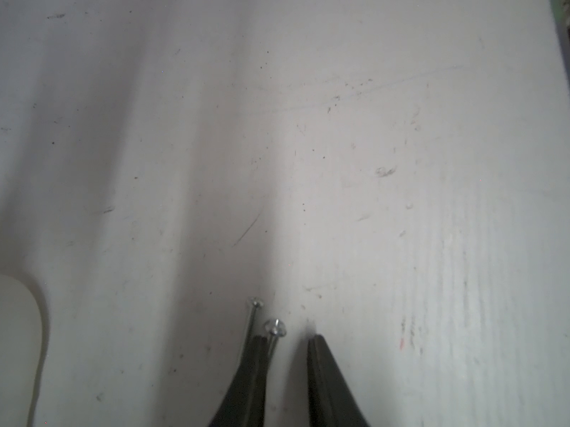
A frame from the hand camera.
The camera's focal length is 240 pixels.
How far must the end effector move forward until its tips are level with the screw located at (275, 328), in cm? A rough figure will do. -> 1
